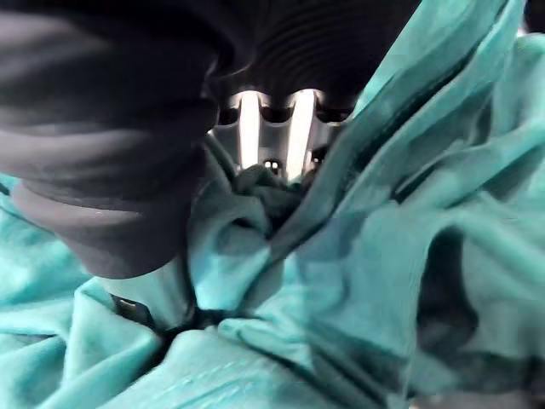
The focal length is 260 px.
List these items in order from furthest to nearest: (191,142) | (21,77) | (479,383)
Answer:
(479,383), (191,142), (21,77)

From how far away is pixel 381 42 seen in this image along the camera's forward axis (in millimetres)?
69

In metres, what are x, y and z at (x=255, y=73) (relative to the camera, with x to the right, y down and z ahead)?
(-0.003, -0.043, 0.078)

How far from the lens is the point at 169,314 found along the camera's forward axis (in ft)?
0.262

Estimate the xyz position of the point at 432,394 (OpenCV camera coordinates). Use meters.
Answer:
(0.052, 0.056, 0.079)

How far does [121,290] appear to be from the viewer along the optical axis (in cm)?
7.3

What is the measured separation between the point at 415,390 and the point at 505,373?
0.099 feet

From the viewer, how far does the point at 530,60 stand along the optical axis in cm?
9.3

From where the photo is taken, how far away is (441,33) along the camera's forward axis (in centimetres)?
7.8

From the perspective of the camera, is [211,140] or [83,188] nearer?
[83,188]

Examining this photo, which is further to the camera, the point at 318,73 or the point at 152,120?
the point at 318,73

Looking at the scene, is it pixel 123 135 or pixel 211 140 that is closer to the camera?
pixel 123 135

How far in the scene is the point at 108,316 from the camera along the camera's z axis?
0.248 feet

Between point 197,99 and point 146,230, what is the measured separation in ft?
0.107

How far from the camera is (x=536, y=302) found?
77 mm

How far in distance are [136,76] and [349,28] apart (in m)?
0.055

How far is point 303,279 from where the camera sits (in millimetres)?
77

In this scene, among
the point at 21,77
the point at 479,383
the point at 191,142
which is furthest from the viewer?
the point at 479,383

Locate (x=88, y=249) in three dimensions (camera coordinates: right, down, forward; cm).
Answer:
(-4.3, 0.8, 6.2)

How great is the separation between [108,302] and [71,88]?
0.202ft

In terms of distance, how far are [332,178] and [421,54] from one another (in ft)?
0.153

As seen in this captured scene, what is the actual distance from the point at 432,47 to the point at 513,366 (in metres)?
0.104

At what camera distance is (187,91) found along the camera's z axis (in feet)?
0.168
